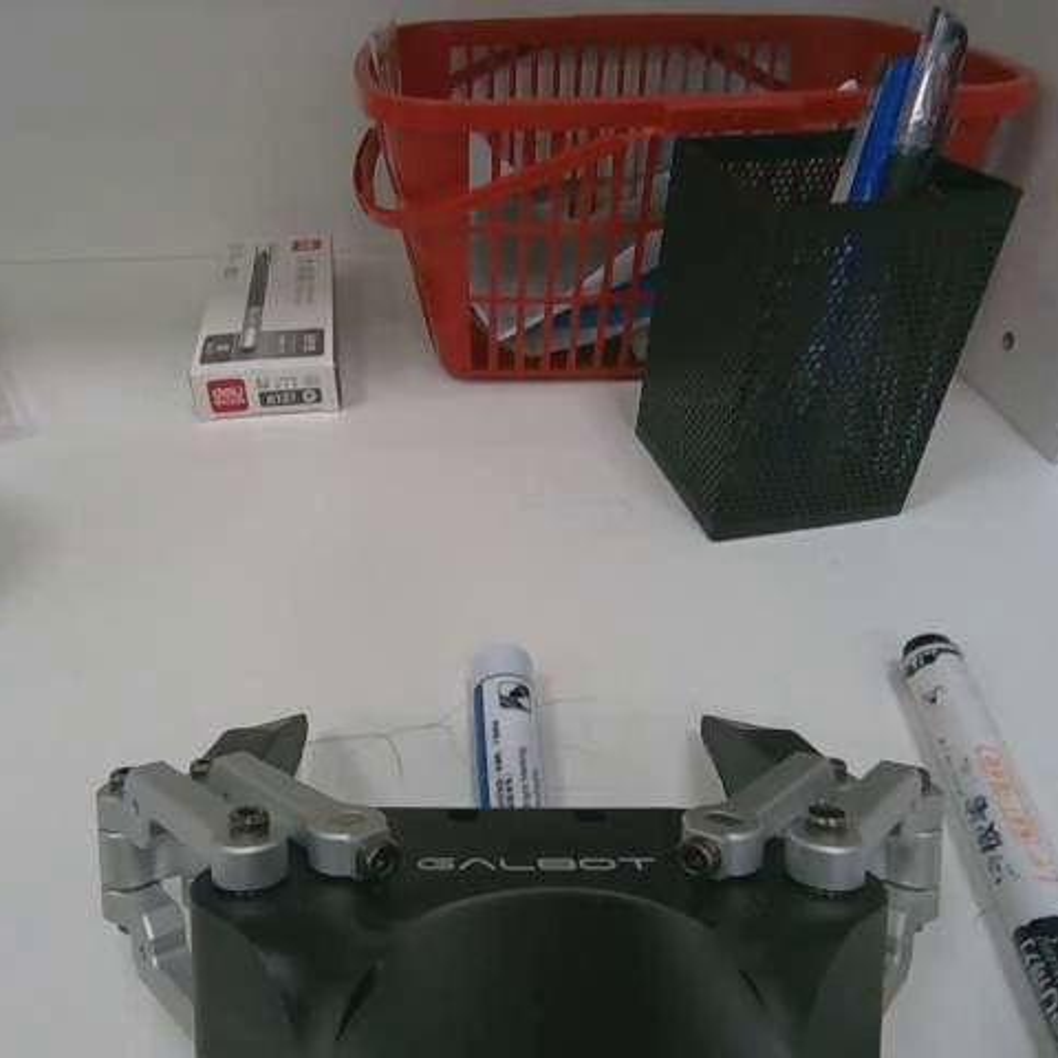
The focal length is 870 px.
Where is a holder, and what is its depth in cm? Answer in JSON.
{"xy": [818, 329], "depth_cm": 24.2}
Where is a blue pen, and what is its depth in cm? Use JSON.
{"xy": [876, 133], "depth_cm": 25.9}
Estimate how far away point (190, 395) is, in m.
0.364
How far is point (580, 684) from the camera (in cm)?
23.8
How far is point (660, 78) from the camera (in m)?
0.434
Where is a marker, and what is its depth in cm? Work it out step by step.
Position in the image: (990, 794)
Endpoints: (982, 872), (1048, 840)
Apparent span = sqrt((1048 - 982)**2 + (872 - 840)**2) = 73 px
Physical span ~ 1.5 cm
Depth = focal length * physical span / apparent span = 870 * 1.5 / 73 = 17.9 cm
